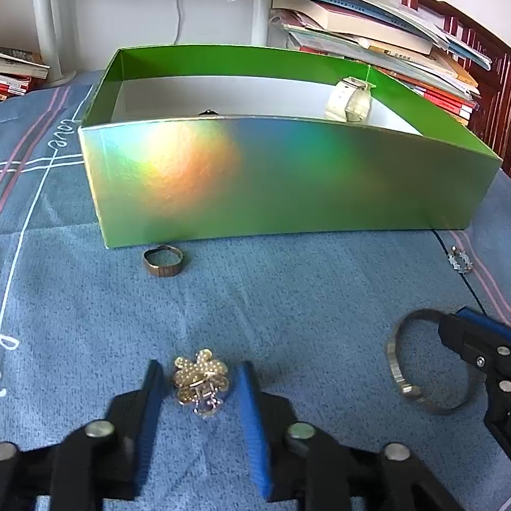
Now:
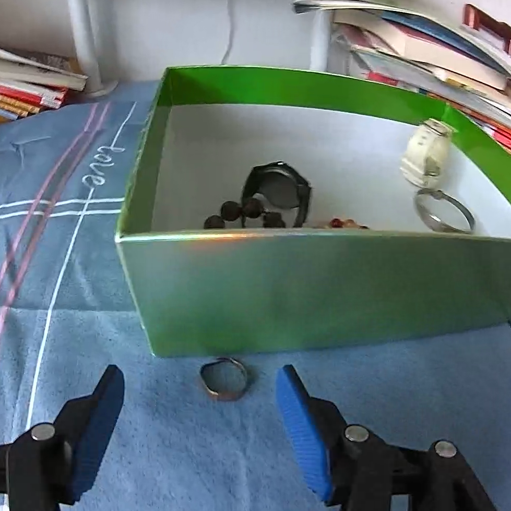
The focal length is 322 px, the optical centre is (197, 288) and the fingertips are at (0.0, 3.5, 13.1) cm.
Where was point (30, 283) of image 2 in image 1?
[5, 217]
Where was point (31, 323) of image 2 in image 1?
[6, 243]
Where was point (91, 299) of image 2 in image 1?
[56, 220]
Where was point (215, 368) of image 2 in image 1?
[156, 253]
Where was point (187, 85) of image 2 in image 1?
[136, 63]
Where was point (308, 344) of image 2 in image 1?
[235, 232]
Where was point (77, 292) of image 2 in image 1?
[45, 217]
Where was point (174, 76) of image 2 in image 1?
[125, 56]
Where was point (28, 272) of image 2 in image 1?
[4, 211]
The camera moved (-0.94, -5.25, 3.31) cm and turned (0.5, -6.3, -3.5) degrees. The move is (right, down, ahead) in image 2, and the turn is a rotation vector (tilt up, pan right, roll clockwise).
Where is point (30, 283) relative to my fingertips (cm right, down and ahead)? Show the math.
Same point in image 1: (5, 217)
Lens distortion: too large to triangulate
Depth: about 17.4 cm
Right of the camera: about -10.0 cm
Down from the camera: about -0.3 cm
Offset = (right, down, depth) - fingertips = (-10.0, -0.3, 17.4) - (0.0, 3.5, 13.1) = (-10.0, -3.8, 4.3) cm
If I closed now, would that point be between the fingertips? no
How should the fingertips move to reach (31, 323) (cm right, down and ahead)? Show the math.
Same point in image 1: (6, 243)
Lens distortion: too large to triangulate
Depth: about 15.6 cm
Right of the camera: about -9.0 cm
Down from the camera: about 1.9 cm
Offset = (right, down, depth) - fingertips = (-9.0, 1.9, 15.6) - (0.0, 3.5, 13.1) = (-9.0, -1.6, 2.5) cm
If I closed now, would that point be between the fingertips? no
